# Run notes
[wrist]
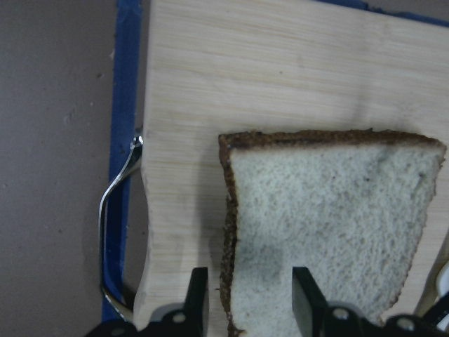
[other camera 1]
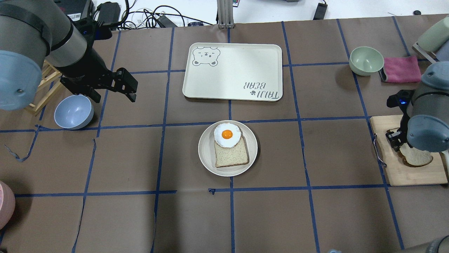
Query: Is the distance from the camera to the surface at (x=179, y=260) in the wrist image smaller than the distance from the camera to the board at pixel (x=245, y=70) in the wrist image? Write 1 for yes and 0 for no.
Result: 0
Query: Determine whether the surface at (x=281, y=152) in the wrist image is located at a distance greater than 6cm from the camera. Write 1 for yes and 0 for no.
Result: 1
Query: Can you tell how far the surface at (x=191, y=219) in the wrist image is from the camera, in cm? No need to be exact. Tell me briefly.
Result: About 15cm.
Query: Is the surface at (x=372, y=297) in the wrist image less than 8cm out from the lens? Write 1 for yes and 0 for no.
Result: 0
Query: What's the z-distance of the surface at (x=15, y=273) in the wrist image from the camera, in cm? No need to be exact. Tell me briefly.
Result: Roughly 16cm.
